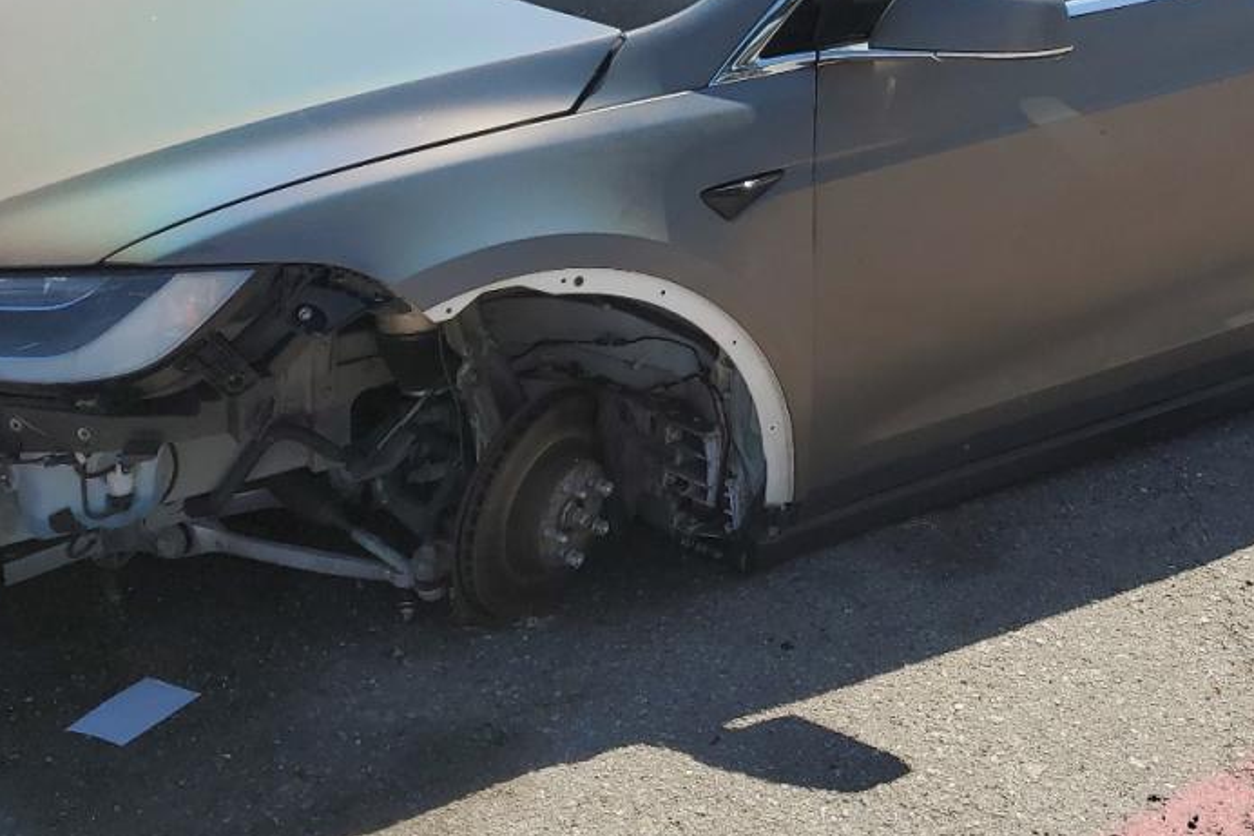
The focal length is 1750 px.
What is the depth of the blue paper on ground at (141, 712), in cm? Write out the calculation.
Edge pixels: (67, 729), (199, 694)
Actual span ~ 22.0 cm
Span in the image = sqrt((199 - 67)**2 + (729 - 694)**2) = 137 px
Depth = focal length * actual span / span in the image = 1750 * 22.0 / 137 = 281.0 cm
